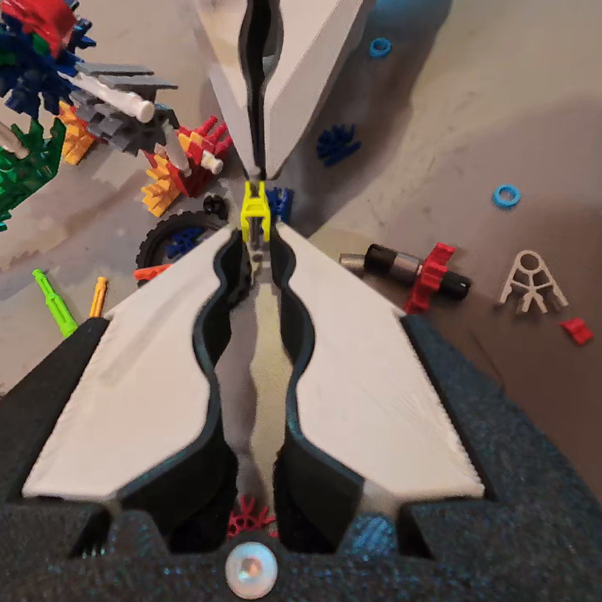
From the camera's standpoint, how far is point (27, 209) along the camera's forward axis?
18.9 centimetres

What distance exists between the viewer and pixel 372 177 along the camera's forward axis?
0.192m

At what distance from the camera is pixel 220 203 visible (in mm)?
178

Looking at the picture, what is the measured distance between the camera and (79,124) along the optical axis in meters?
0.186

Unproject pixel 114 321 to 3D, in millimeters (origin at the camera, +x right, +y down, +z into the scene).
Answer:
(-39, 4, 91)

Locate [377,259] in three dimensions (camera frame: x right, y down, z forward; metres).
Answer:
(0.027, -0.017, 0.172)

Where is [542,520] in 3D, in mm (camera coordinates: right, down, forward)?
(31, 28, 65)

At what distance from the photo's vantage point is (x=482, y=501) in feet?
0.219

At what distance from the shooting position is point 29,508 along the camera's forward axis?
0.060 m

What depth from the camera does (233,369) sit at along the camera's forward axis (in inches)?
6.67

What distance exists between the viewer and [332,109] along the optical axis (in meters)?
0.202

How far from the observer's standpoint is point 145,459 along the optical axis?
0.219 ft

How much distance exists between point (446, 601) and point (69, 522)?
4.6 centimetres
